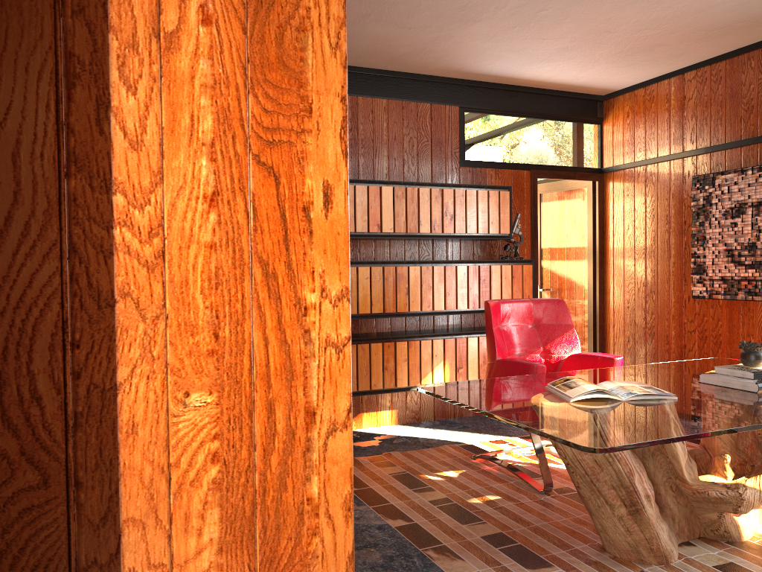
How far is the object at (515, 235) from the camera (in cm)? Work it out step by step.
Endpoints: (519, 213), (516, 259)
Physical size ≈ 34.9 cm
Size in the image = √((519 − 516)² + (259 − 213)²) = 46 px
Focal length ≈ 660 px
Depth = focal length × physical size / size in the image = 660 × 34.9 / 46 = 500.7 cm
